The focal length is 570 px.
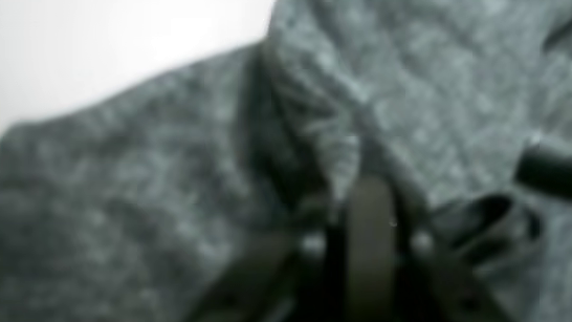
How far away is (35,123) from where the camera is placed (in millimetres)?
128

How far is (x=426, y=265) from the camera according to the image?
9.1cm

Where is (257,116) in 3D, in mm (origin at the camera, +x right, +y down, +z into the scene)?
(-6, -10, 138)

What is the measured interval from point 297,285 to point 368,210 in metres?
0.02

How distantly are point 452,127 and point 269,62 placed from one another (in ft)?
0.16

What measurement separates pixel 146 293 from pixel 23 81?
0.168 feet

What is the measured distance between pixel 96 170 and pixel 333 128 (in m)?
0.05

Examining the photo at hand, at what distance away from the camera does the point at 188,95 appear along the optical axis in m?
0.14

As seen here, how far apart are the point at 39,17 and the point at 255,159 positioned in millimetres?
54

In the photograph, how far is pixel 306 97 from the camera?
0.14m

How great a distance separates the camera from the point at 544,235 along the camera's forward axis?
16.1 centimetres

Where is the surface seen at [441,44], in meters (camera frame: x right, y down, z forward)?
(0.042, -0.031, 0.157)

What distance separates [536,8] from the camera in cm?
17.3

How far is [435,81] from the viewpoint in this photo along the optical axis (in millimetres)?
153

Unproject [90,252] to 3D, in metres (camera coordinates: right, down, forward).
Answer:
(-0.040, 0.020, 0.123)

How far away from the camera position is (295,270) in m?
0.09

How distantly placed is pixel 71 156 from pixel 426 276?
79 mm

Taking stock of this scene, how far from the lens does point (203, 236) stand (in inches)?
4.99
